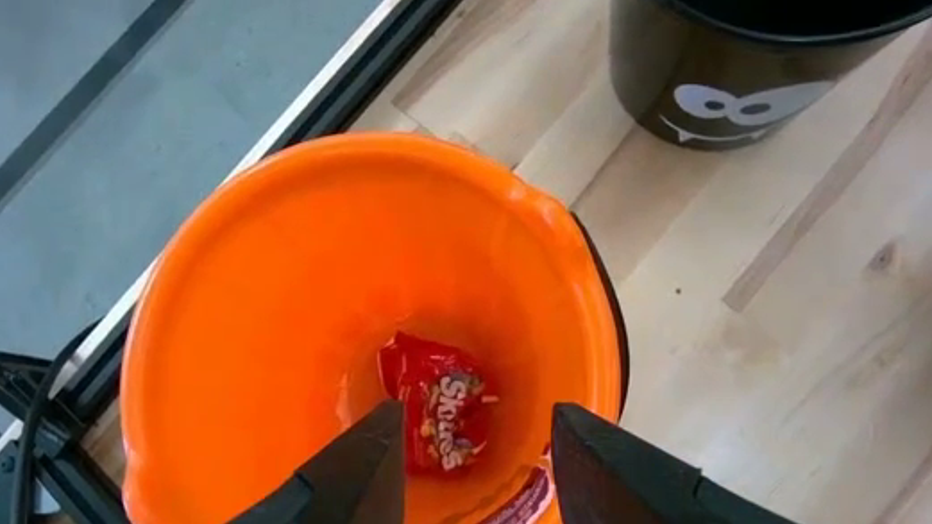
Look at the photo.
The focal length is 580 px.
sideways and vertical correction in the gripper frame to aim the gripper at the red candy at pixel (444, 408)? left by 0.2 centimetres / down by 8.4 centimetres
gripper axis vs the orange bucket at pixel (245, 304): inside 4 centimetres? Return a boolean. false
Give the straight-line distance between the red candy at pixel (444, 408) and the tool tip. 18.4 centimetres
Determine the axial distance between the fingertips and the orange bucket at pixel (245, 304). 13.2 centimetres
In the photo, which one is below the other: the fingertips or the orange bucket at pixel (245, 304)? the fingertips
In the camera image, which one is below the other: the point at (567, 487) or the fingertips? the point at (567, 487)
